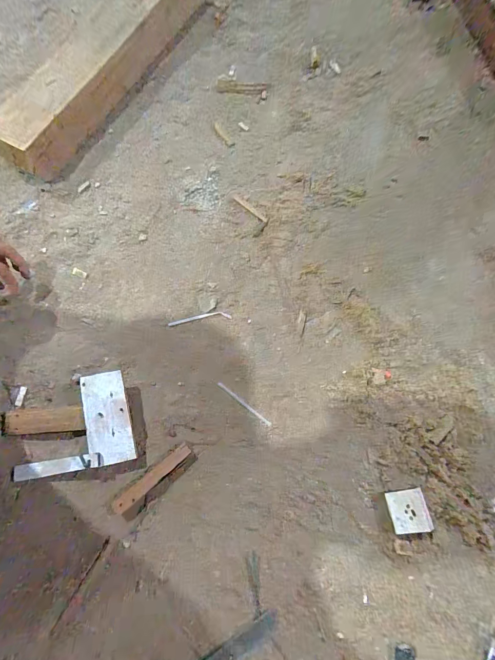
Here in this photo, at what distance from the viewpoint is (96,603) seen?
0.380 meters

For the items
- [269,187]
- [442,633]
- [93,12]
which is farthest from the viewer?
[93,12]

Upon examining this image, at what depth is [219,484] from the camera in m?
0.434

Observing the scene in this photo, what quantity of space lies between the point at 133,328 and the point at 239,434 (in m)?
0.235

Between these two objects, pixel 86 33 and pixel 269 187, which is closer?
pixel 269 187

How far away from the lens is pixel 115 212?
0.570m

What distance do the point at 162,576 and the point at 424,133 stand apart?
2.672 feet

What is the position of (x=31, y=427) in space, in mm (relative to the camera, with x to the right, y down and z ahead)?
(-311, 140, 442)

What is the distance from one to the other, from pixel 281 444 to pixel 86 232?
0.487 m

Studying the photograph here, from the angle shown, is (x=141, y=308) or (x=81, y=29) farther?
(x=81, y=29)

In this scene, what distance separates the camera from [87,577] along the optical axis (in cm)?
38.8

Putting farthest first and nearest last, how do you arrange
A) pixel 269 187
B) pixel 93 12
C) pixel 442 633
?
pixel 93 12 > pixel 269 187 > pixel 442 633

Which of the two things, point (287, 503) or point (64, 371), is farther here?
point (64, 371)

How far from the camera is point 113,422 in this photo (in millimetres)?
435

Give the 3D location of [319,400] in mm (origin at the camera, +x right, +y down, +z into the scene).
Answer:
(105, 105, 475)

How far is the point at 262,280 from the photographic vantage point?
54.0cm

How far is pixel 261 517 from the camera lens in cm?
41.9

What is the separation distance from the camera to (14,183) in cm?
59.5

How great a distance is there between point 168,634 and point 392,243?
0.642m

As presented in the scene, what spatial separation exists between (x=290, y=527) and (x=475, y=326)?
1.345 ft

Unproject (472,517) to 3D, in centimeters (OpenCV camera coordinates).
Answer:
(29.5, 24.7, 42.6)

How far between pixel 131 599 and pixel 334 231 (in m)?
0.613

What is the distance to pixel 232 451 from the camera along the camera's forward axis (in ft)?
1.476
